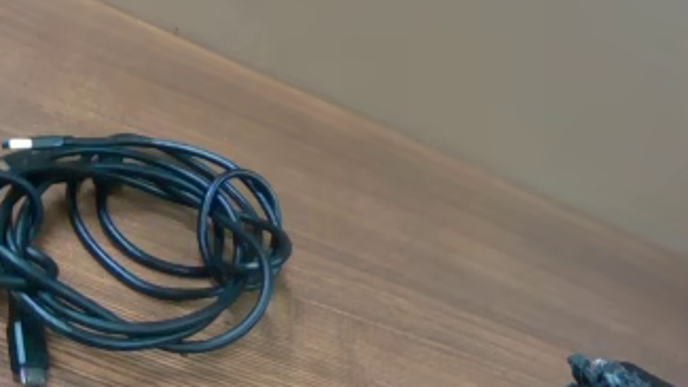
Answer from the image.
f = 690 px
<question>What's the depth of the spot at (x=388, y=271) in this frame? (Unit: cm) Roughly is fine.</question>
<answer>~47cm.</answer>
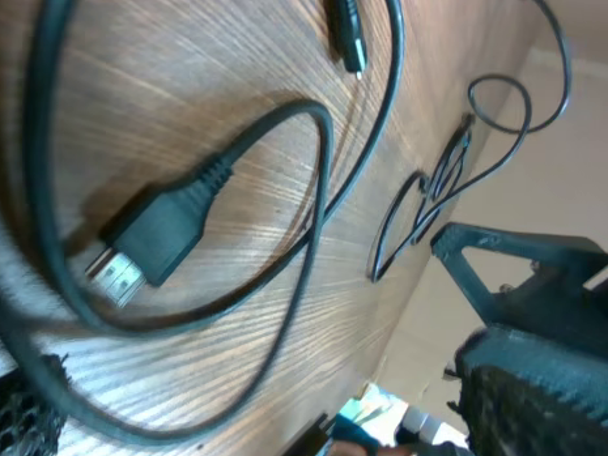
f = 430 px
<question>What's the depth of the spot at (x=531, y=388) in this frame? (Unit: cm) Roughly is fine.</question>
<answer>~8cm.</answer>
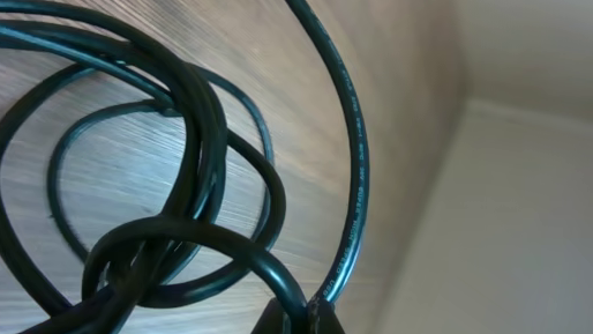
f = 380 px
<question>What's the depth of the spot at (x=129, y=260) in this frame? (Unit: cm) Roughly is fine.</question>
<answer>~10cm.</answer>
